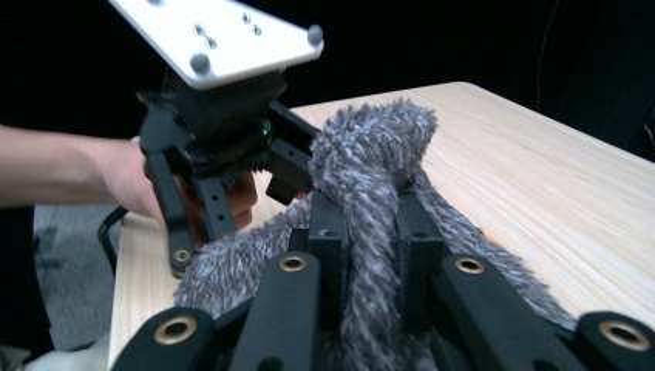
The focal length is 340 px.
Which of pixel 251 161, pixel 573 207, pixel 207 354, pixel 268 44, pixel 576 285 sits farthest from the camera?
pixel 573 207

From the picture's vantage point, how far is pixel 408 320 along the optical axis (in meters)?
0.077

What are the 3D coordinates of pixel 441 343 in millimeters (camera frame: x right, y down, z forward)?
(22, 30, 64)

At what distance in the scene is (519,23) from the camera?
3.793 feet

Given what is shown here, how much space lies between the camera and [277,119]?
0.190m

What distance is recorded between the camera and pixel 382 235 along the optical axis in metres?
0.080

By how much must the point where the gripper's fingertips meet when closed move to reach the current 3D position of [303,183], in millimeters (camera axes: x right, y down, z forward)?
(-22, -8, 77)

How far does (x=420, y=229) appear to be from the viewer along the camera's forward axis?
0.248 ft

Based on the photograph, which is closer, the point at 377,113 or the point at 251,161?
the point at 377,113

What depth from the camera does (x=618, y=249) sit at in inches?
11.71

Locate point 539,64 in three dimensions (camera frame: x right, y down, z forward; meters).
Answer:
(0.851, -0.485, 1.333)

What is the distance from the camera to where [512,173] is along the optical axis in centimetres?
39.8

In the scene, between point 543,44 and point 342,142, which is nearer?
point 342,142

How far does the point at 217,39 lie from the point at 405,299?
0.118 meters

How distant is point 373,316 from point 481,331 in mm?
27

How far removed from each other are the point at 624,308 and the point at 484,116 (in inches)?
13.70

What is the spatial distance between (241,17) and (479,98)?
1.826ft

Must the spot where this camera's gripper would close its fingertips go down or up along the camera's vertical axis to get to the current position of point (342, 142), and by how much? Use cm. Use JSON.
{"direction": "up", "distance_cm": 1.8}

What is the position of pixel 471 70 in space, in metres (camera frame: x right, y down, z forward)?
(0.485, -0.385, 1.121)

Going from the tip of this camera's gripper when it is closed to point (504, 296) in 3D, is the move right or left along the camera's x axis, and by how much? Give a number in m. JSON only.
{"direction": "right", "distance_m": 0.023}

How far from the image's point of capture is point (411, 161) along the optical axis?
92mm

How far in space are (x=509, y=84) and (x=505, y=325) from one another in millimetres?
1478

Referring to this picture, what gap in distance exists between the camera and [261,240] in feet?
0.284

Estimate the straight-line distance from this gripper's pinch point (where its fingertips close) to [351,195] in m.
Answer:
0.029

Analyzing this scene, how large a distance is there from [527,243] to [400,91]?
1.305 ft

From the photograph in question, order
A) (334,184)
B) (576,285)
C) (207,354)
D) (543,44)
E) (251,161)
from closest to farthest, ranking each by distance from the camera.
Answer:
(207,354), (334,184), (251,161), (576,285), (543,44)
